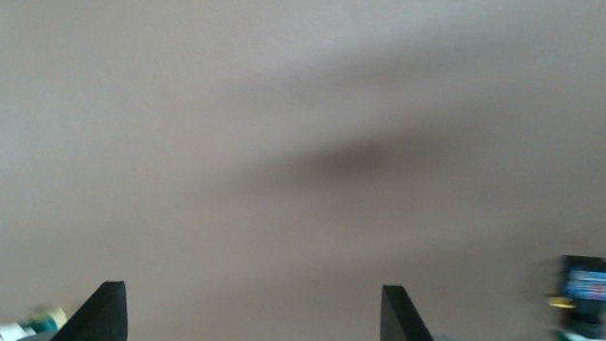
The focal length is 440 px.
Please say if the switch is on the left or right of the tool.
A) left
B) right
Answer: A
Measured only along the gripper's pointing direction, how far away from the fingertips is the switch?
A) 56 centimetres
B) 28 centimetres
Answer: B
